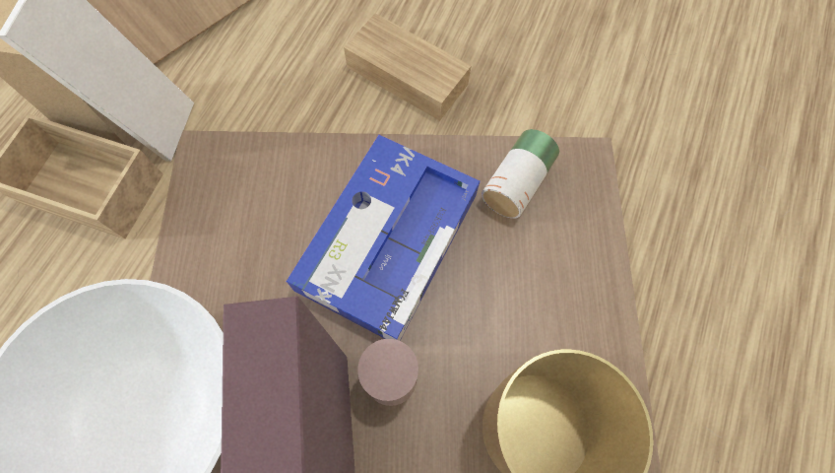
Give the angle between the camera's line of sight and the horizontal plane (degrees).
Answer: 69°
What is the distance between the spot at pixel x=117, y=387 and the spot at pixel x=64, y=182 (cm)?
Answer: 16.9 cm
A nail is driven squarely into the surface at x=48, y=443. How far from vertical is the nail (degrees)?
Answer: 46°
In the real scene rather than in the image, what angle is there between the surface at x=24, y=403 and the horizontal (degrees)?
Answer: 55°
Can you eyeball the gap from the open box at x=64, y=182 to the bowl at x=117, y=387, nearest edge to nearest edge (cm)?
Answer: 5.4 cm
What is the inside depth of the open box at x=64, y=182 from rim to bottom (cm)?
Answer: 3.4 cm
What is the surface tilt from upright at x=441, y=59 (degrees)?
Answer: 90°
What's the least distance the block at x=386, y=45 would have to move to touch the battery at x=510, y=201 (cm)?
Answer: 6.5 cm
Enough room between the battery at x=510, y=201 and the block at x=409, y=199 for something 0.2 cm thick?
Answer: Yes
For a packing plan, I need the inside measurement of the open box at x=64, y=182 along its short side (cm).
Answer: 5.2 cm
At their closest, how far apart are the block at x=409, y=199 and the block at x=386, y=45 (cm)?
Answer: 5.0 cm
